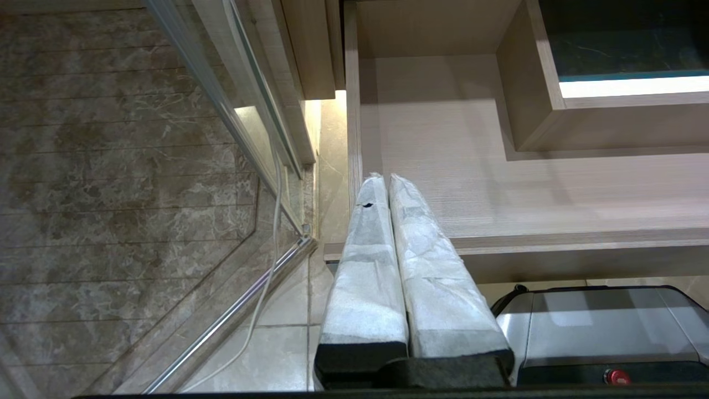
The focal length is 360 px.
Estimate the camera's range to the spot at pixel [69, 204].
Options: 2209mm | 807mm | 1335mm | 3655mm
807mm
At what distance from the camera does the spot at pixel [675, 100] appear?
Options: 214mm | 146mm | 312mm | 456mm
456mm
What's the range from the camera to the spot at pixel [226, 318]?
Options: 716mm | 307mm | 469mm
716mm
